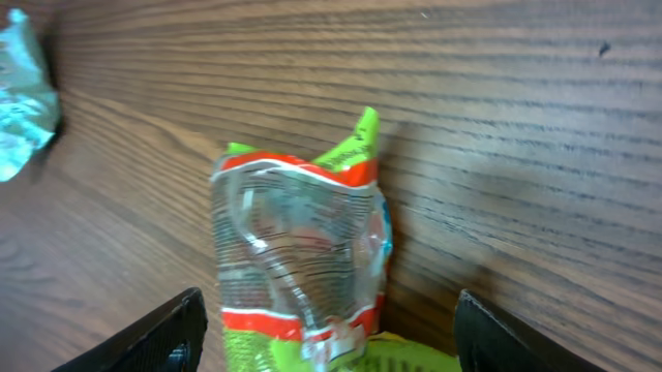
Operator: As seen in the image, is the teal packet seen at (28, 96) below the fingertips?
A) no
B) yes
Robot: A
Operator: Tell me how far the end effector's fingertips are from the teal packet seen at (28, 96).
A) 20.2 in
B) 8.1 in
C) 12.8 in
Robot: C
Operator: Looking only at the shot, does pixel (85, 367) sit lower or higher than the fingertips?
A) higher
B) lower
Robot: B
